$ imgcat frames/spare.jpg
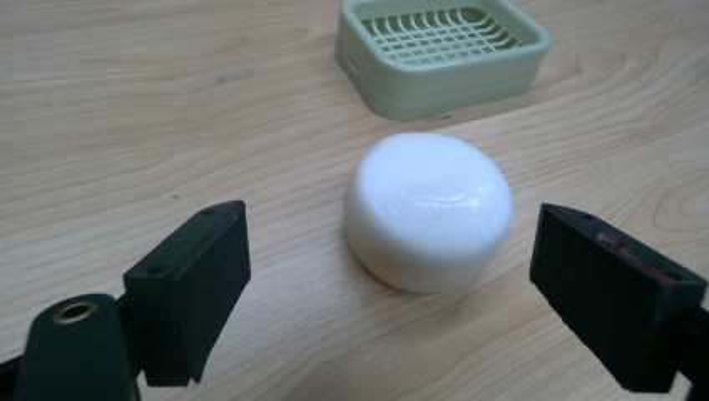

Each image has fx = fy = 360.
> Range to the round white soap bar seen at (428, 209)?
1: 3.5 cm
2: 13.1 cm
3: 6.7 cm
2
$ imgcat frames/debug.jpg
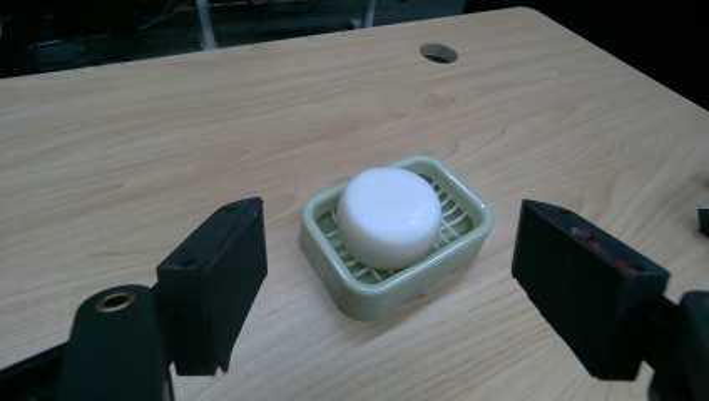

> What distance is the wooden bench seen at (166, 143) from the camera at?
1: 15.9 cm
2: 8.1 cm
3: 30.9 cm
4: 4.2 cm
3
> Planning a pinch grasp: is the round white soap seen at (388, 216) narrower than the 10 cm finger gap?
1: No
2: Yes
2
